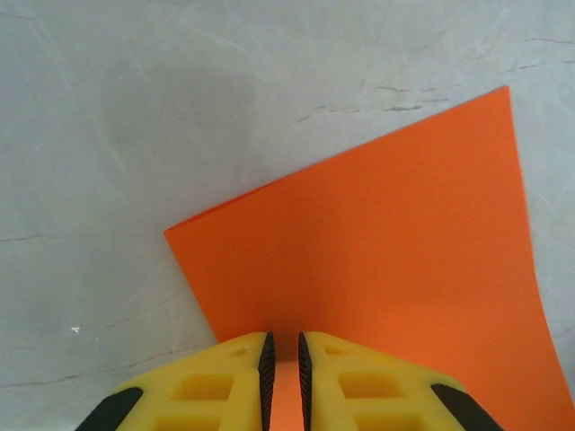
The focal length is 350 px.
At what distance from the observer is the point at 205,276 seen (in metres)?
0.083

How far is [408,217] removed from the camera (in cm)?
9.4

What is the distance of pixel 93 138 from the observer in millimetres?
71

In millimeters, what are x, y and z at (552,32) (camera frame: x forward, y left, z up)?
(92, -71, 49)

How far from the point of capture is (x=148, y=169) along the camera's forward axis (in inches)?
2.96

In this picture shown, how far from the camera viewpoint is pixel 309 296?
92 mm

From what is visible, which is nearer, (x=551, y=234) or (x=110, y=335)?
(x=110, y=335)

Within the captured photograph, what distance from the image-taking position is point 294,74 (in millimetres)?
78

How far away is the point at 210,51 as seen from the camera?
0.239 ft

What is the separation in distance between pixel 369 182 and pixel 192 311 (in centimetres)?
5.4

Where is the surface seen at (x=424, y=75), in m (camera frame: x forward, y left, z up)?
(0.086, -0.035, 0.035)

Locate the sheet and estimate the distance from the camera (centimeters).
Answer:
[175,235], 8.0 centimeters

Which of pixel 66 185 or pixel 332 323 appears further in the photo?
pixel 332 323

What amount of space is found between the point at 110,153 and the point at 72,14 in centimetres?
2.6

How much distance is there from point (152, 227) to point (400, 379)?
0.197ft

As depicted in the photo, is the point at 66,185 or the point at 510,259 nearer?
the point at 66,185

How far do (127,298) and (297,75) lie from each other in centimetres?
6.4

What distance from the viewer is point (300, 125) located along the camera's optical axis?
81mm
